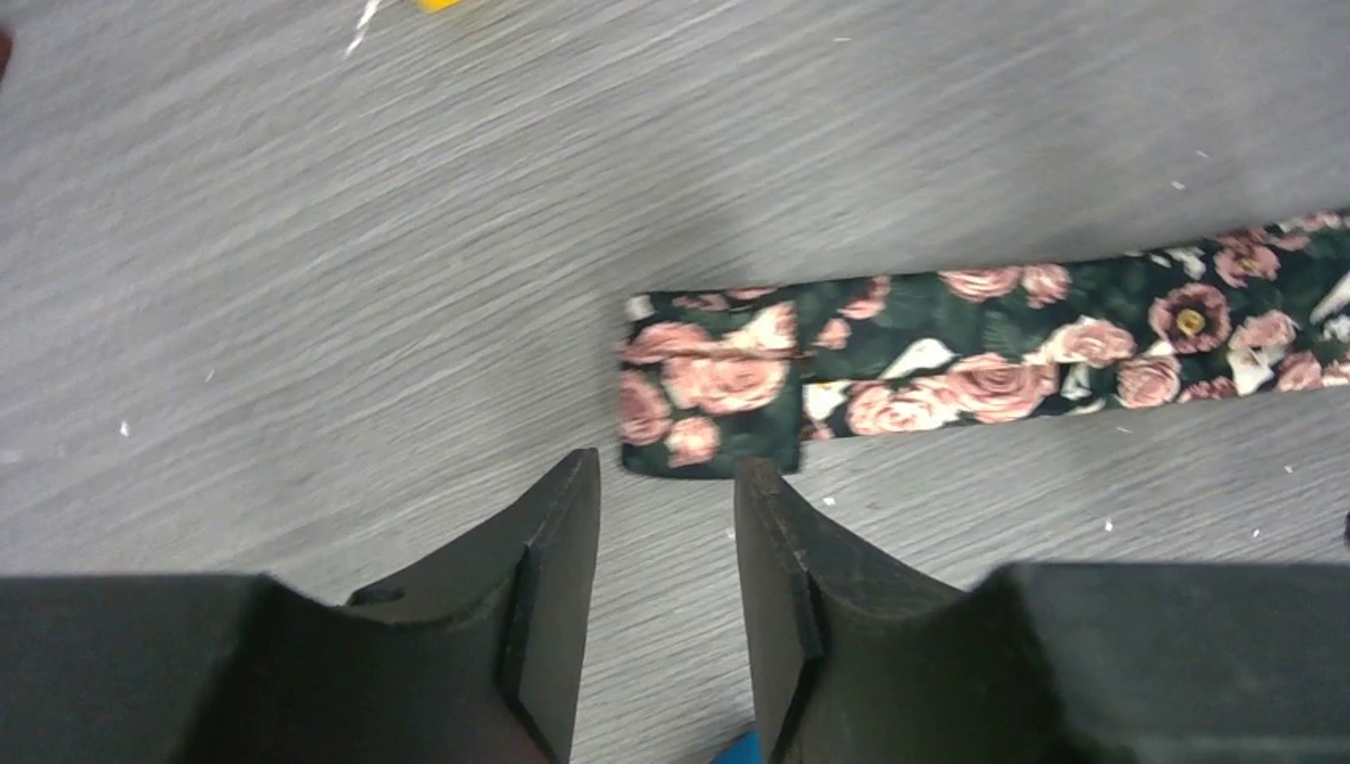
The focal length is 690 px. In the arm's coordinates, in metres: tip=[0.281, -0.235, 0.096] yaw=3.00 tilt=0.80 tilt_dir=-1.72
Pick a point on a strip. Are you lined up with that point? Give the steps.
Strip: at (761, 370)
Spot straight below the gripper: (662, 435)
Gap right in the image ≈ 0.028 m
Gap up in the image ≈ 0.018 m
Image right, in the arm's axes = (cos(yaw), sin(yaw)) = (cos(3.00), sin(3.00)) = (-0.990, 0.141)
Image up, in the arm's axes = (-sin(yaw), cos(yaw)) = (-0.141, -0.990)
Move = gap right · image right + gap up · image up = 0.028 · (-0.990, 0.141) + 0.018 · (-0.141, -0.990) = (-0.030, -0.014) m
New position = tip + move = (0.281, -0.235) + (-0.030, -0.014) = (0.251, -0.249) m
Length of the move = √((-0.030)² + (-0.014)²) = 0.033 m
Lined up (within 0.02 m)? 0.033 ≥ 0.02, so no
